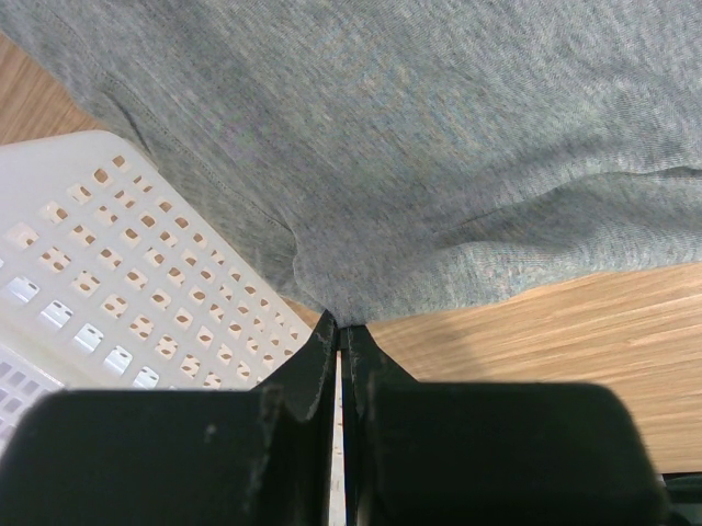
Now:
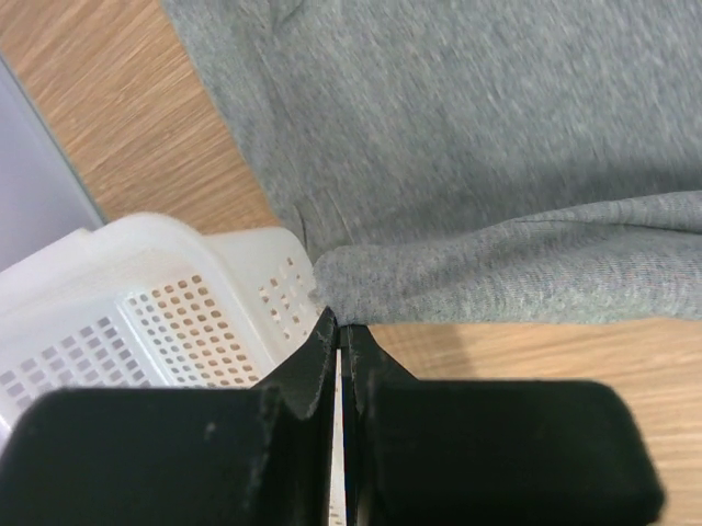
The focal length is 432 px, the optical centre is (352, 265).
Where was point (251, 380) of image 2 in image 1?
[169, 327]
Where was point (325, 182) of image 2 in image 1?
[126, 46]
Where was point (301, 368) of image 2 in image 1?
on the gripper
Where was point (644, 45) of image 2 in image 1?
out of view
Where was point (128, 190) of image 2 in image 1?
out of view
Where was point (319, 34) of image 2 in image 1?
out of view
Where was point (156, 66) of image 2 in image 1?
out of view
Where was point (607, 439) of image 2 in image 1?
on the gripper
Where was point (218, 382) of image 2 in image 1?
[139, 335]
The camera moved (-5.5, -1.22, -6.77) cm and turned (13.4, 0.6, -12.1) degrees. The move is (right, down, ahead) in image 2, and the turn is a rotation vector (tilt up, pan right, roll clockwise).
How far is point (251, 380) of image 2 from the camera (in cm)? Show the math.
Match in image 1: (169, 327)
Lens distortion: small
With the camera's turn undone = (169, 327) rotated by (-13.4, -0.6, 12.1) degrees = (133, 391)
Parallax in x = 133 - 251 = -118 px
Pixels from centre = 133 - 352 = -219 px
Depth = (focal length × move right - pixels from centre × move ahead) / parallax = (432 × (-5.5) - (-219) × (-6.77)) / (-118) = (-2376 - 1482.63) / (-118) = -3858.63 / (-118) = 32.7 cm
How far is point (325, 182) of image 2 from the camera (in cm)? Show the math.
Match in image 1: (126, 46)
Lens distortion: small
With the camera's turn undone = (126, 46) rotated by (-13.4, -0.6, 12.1) degrees = (178, 122)
Parallax in x = 178 - 325 = -147 px
Pixels from centre = 178 - 352 = -174 px
Depth = (focal length × move right - pixels from centre × move ahead) / parallax = (432 × (-5.5) - (-174) × (-6.77)) / (-147) = (-2376 - 1177.98) / (-147) = -3553.98 / (-147) = 24.2 cm
